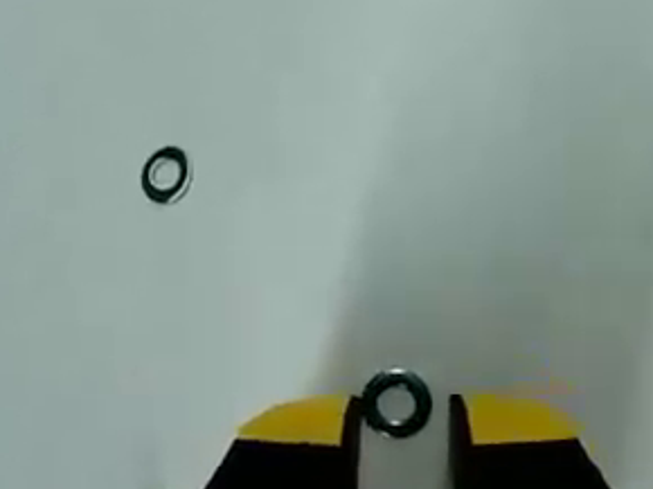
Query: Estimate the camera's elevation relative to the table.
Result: Roughly 135 mm.
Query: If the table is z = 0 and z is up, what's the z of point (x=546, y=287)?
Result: Roughly 0 mm.
